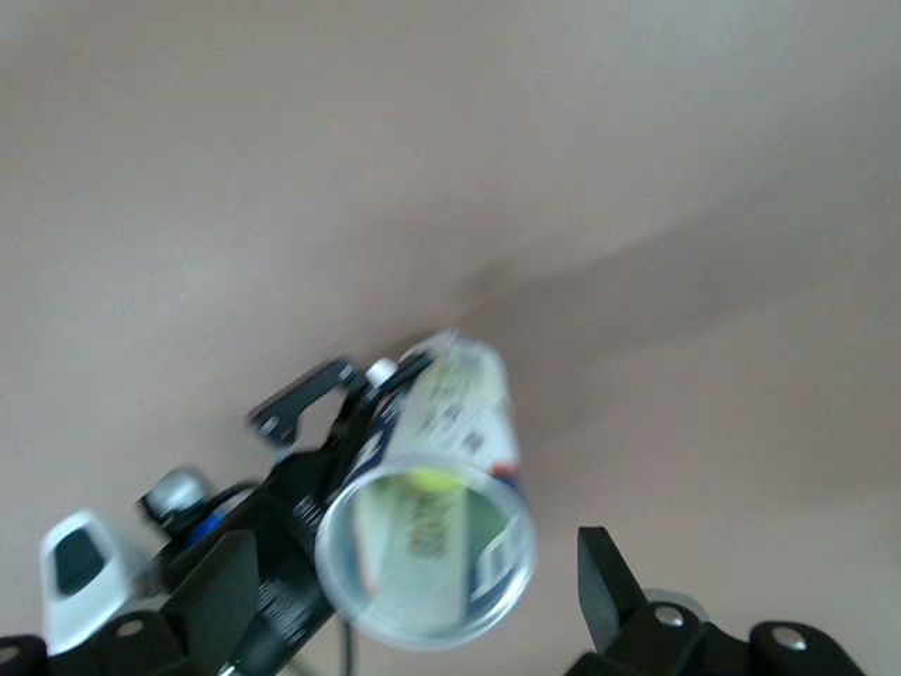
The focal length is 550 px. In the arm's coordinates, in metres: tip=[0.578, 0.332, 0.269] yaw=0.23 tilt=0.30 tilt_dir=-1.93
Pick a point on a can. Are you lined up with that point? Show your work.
Can: pixel (427, 548)
Where the gripper would land: (443, 459)
Offset right in the picture: about -0.012 m
Offset up in the picture: about -0.060 m
Picture right, in the arm's axes = (cos(yaw), sin(yaw)) = (cos(0.23), sin(0.23)) = (0.974, 0.228)
Picture up, in the arm's axes = (-sin(yaw), cos(yaw)) = (-0.228, 0.974)
Move = offset right * picture right + offset up * picture up = -0.012 * (0.974, 0.228) + (-0.060) * (-0.228, 0.974) = (0.002, -0.061) m
New position = tip + move = (0.578, 0.332) + (0.002, -0.061) = (0.580, 0.271) m
Distance to move = sqrt(0.002^2 + (-0.061)^2) = 0.061 m
Lined up (within 0.02 m)? 0.061 >= 0.02, so no
